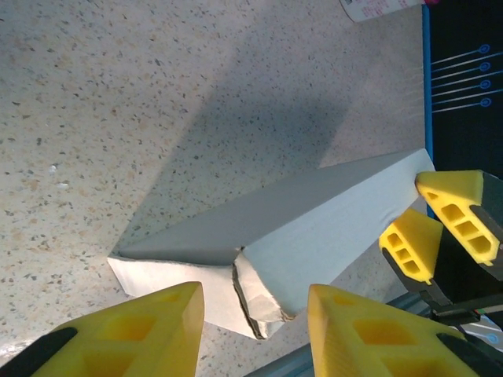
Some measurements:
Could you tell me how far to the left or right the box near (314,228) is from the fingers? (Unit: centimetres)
Right by 2.4 cm.
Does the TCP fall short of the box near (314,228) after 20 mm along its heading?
Yes.
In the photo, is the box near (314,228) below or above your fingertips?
Above.
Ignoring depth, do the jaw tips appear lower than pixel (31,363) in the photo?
No.
